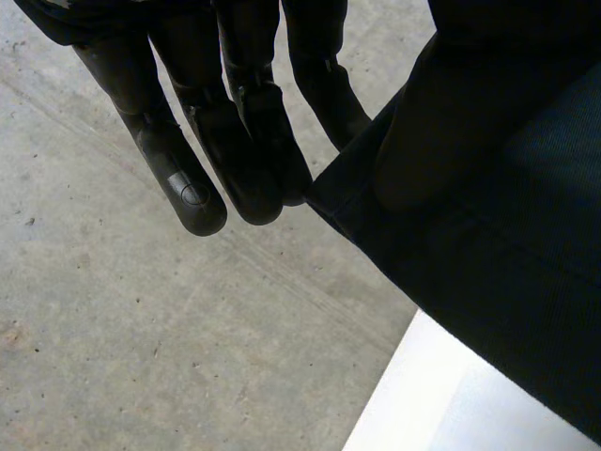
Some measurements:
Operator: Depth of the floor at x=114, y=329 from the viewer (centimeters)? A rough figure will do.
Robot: 45 cm
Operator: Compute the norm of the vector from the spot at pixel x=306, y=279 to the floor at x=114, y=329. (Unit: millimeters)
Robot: 251 mm
